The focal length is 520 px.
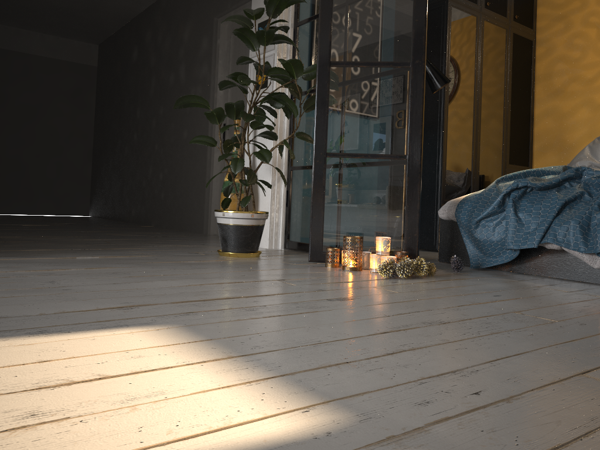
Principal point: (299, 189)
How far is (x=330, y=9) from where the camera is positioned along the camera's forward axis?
3147 millimetres

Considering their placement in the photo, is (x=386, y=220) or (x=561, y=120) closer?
(x=386, y=220)

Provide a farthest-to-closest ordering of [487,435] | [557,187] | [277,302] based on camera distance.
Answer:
[557,187] > [277,302] > [487,435]

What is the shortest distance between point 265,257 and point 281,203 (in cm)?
79

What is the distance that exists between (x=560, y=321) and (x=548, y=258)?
4.34 ft

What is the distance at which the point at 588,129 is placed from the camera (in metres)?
4.87

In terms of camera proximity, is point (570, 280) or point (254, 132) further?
point (254, 132)

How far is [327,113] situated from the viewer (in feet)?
10.3

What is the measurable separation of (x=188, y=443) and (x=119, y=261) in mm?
2257

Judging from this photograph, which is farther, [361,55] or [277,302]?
[361,55]

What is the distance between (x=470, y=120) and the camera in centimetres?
463

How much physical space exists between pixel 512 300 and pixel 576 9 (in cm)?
408

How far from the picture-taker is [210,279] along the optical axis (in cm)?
228

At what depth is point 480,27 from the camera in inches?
186

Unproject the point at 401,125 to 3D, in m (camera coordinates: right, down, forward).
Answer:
(0.60, -0.38, 3.08)

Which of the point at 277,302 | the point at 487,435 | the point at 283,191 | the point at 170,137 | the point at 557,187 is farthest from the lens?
the point at 170,137

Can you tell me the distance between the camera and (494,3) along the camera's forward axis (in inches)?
191

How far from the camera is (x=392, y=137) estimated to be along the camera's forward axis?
3.08m

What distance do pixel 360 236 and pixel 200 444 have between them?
2.40 metres

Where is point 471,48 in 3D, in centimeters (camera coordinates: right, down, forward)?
(154, -126, 464)

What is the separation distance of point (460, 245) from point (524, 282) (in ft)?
2.42

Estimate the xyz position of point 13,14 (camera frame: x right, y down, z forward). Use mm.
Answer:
(-4277, -2604, 7731)

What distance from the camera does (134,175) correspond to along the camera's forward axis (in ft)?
23.8
